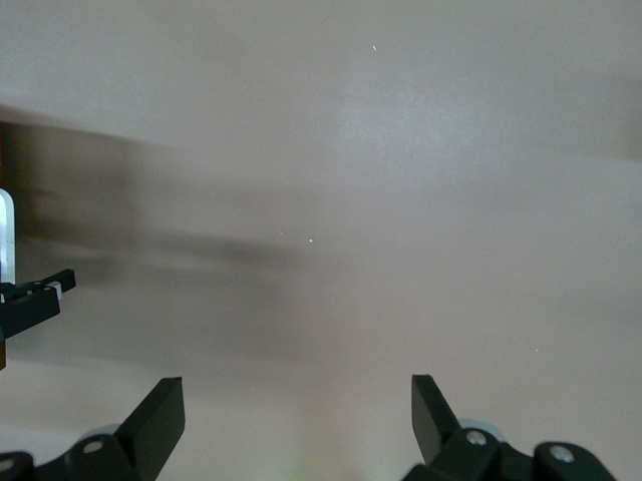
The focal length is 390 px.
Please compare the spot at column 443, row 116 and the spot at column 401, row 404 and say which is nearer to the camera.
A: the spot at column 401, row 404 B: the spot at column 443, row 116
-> B
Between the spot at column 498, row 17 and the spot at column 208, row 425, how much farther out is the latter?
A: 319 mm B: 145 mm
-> B
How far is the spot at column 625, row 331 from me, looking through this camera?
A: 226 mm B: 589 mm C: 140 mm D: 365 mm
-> B
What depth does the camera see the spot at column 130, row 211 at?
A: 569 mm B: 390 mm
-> A
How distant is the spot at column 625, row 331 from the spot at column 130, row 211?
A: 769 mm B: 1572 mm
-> A
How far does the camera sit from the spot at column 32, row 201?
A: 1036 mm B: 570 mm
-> B
